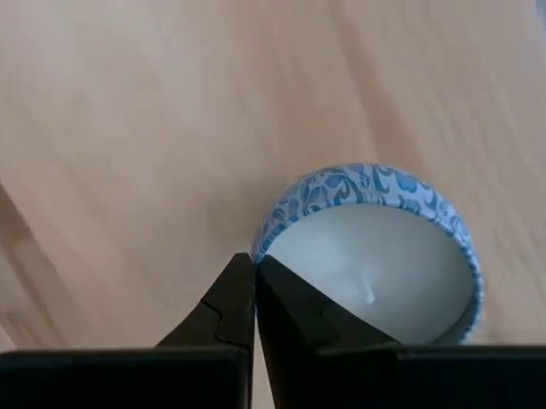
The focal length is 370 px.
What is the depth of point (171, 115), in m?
0.137
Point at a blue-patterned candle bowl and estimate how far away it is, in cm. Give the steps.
Pixel: (362, 228)
Edges: (285, 192), (482, 300)
Span in the image = sqrt((482 - 285)^2 + (300 - 192)^2) = 225 px
Real span: about 6.2 cm
Distance = focal length * real span / span in the image = 370 * 6.2 / 225 = 10.2 cm
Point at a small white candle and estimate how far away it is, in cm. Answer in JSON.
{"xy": [370, 253], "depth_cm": 10.1}
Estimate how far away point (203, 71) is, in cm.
13.1
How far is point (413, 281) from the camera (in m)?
0.103
